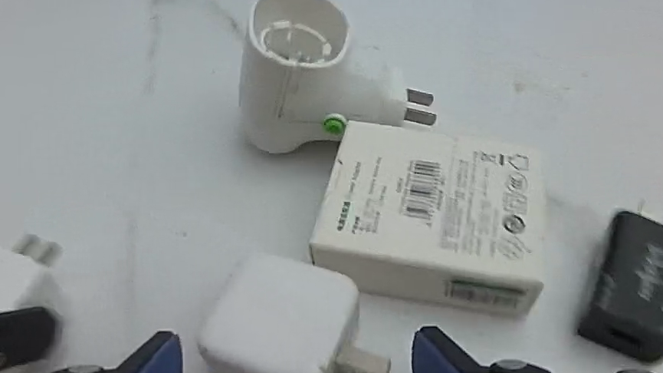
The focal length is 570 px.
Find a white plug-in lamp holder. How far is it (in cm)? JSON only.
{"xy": [293, 87], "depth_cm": 20.8}
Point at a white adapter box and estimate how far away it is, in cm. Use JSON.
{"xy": [436, 229], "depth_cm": 18.2}
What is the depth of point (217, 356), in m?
0.162
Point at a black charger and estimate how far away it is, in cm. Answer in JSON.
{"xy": [638, 287], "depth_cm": 16.3}
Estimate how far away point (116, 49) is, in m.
0.312
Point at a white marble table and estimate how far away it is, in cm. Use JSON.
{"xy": [110, 141], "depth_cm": 26.3}
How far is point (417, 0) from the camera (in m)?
0.307
